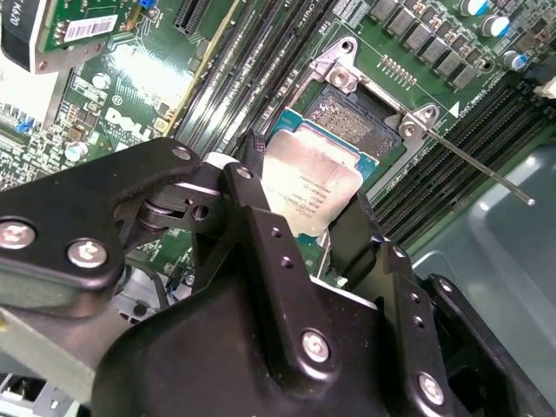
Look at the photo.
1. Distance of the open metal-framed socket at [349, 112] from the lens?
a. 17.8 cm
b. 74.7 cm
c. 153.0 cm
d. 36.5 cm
a
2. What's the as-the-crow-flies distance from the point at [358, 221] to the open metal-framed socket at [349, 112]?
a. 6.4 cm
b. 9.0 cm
a
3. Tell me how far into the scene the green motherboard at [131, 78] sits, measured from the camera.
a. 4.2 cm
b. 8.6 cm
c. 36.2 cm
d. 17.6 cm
d
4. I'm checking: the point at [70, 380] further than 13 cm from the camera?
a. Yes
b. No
b
